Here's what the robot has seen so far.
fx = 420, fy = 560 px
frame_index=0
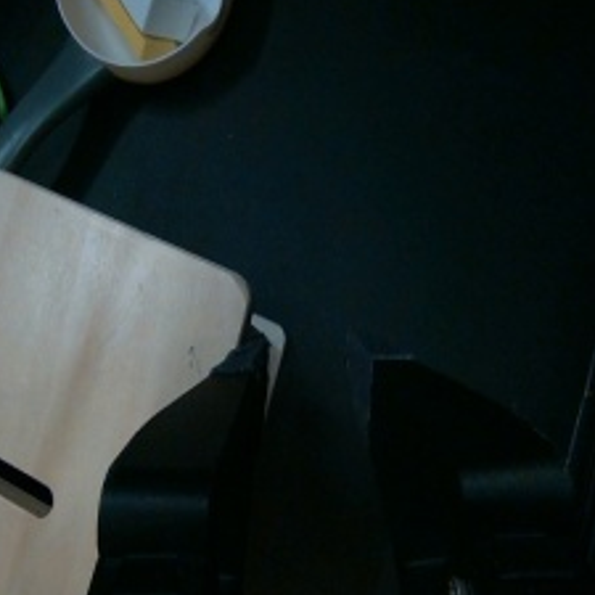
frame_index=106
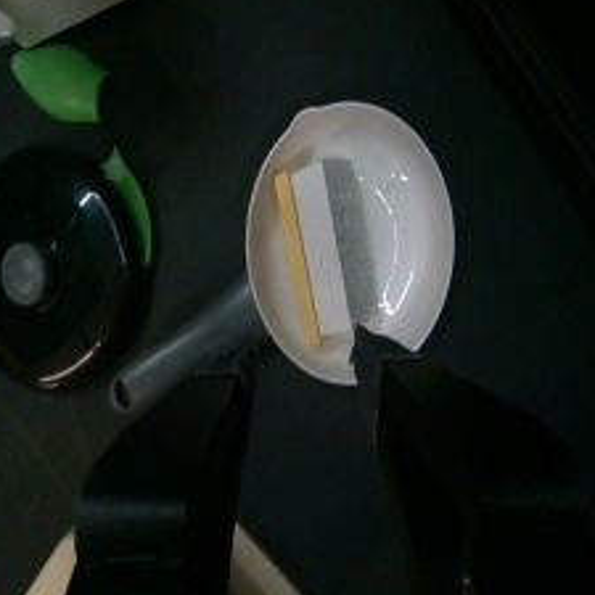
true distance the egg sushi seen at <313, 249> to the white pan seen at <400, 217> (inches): 2.3
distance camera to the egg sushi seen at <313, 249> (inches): 9.7
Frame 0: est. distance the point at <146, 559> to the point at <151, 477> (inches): 0.4
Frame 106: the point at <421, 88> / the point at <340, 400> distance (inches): 6.2
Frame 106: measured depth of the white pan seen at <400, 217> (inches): 10.2
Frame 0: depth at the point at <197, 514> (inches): 2.7
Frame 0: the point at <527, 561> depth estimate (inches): 2.7
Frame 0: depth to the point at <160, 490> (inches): 2.8
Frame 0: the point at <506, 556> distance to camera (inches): 2.7
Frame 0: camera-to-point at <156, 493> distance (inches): 2.8
